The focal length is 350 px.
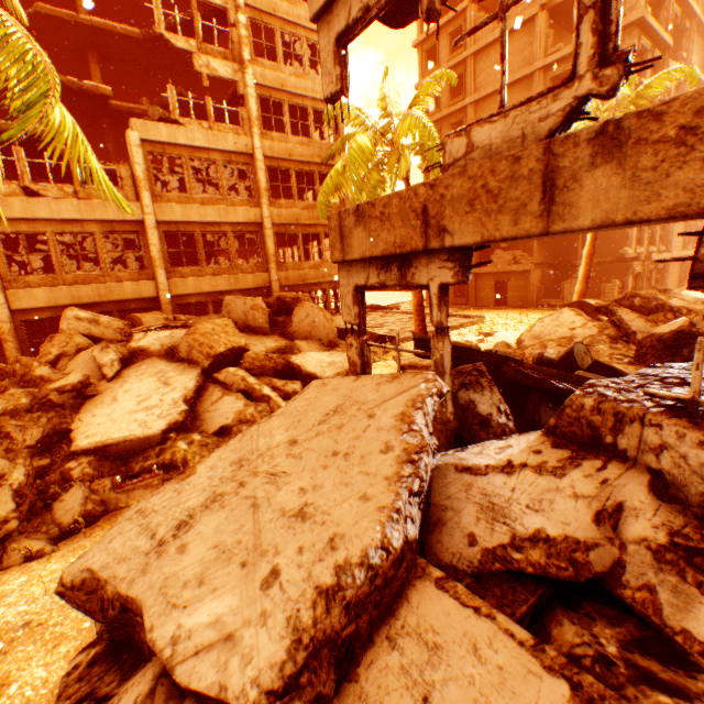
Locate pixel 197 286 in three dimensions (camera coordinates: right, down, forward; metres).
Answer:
(-6.80, -2.88, 15.48)

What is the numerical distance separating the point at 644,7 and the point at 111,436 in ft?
101

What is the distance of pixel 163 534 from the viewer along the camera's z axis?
2.69 m

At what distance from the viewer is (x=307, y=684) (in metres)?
1.69

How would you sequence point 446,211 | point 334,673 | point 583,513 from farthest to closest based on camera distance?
point 446,211 > point 583,513 > point 334,673

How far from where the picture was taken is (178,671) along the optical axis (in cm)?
179

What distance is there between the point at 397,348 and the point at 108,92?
1974 centimetres

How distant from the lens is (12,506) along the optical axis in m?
5.73

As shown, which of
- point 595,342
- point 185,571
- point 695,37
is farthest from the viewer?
point 695,37

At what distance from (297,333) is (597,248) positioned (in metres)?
30.0

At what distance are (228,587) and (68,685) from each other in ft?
8.16

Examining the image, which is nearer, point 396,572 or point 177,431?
point 396,572

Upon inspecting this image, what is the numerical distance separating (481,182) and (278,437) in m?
2.96

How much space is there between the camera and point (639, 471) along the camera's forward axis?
254 centimetres

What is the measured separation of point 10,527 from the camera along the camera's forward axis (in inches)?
220

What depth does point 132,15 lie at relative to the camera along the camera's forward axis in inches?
777

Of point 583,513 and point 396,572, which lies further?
point 583,513

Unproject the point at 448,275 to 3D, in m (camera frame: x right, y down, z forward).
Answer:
(1.00, -0.80, 3.67)

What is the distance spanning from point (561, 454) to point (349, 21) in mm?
5149

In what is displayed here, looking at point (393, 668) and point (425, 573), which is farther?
point (425, 573)

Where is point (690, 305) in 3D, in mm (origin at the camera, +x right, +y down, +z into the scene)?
(8303, -1148, 8641)

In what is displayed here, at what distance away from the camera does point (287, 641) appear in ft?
5.78

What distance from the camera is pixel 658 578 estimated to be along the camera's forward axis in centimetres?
213
